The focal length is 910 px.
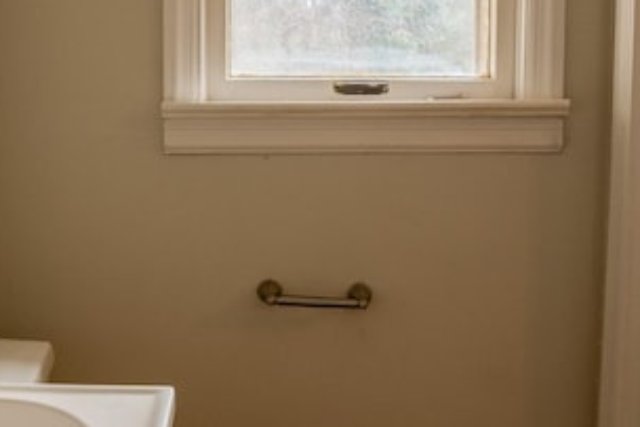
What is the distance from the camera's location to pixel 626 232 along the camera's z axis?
180cm

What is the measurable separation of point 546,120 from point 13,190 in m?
1.06

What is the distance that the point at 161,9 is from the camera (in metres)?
1.77

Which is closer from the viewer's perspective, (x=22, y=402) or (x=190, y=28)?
(x=22, y=402)

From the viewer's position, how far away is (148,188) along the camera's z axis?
1789 millimetres

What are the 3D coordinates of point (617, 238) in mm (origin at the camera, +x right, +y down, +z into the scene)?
(556, 46, 1828)

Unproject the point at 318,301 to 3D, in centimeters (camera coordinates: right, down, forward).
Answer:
(-1, 17, 183)

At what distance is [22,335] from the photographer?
1.80m

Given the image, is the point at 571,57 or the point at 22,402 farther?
the point at 571,57

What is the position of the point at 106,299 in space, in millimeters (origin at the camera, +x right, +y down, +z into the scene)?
(-431, 175, 1805)

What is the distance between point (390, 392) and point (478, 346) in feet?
0.66

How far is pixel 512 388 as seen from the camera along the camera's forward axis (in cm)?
194

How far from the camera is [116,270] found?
1801 mm

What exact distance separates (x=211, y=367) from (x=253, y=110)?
1.74ft

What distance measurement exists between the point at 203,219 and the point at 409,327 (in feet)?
1.55

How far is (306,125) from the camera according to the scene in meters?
1.80

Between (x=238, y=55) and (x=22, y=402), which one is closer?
(x=22, y=402)

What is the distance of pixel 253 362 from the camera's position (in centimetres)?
186

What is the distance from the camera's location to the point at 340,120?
1803 mm

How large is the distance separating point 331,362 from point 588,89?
0.74 meters

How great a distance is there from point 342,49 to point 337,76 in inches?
2.3
